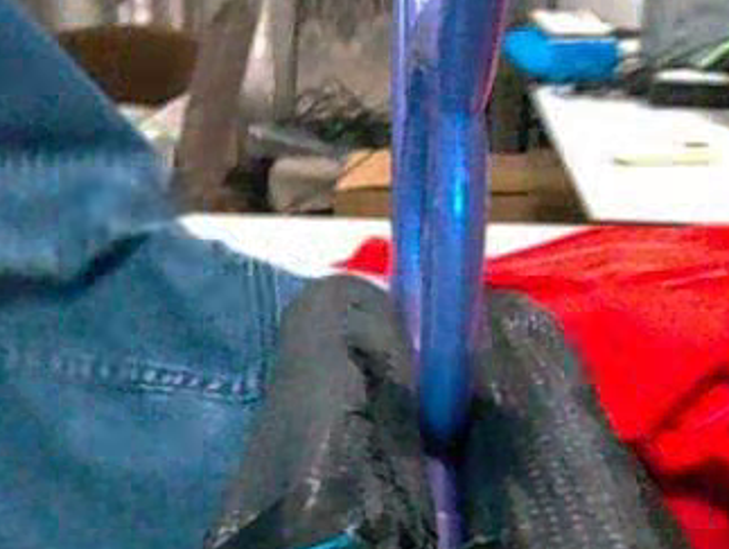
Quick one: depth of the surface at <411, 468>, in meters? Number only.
0.067
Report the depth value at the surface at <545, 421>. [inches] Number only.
2.8
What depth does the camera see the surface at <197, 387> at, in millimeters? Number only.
343
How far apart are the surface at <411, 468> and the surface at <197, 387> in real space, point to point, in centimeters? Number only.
28.5
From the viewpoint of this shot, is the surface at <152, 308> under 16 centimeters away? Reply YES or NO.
NO
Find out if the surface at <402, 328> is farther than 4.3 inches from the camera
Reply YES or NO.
NO
